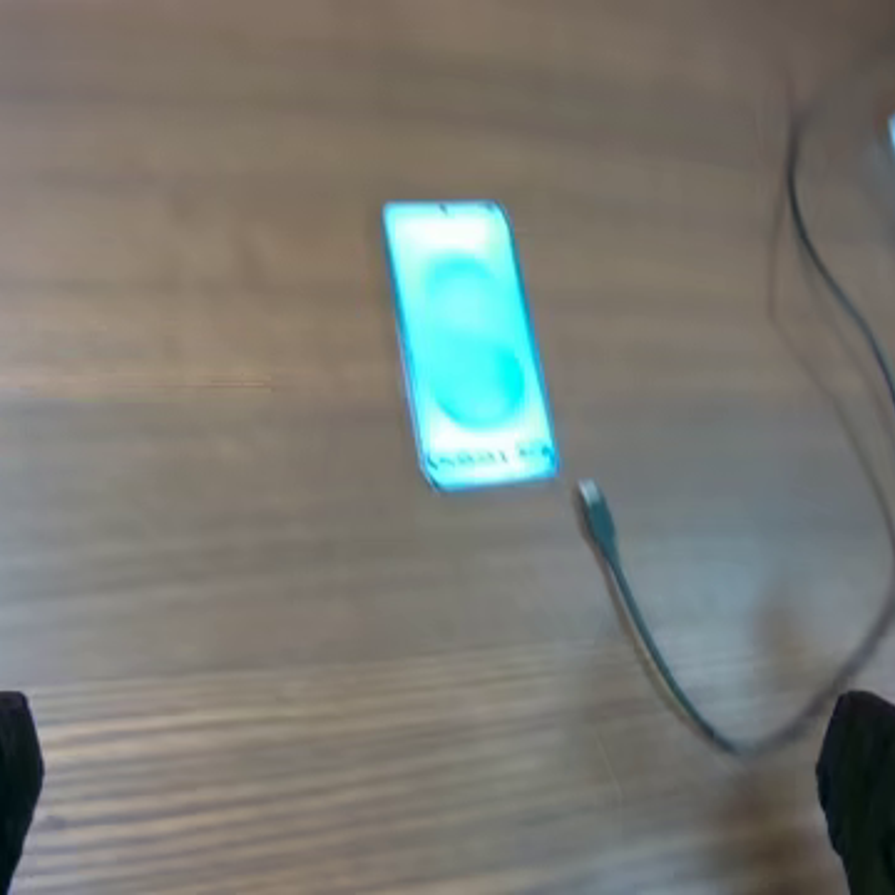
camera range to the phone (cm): 40.6
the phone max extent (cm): 15.0
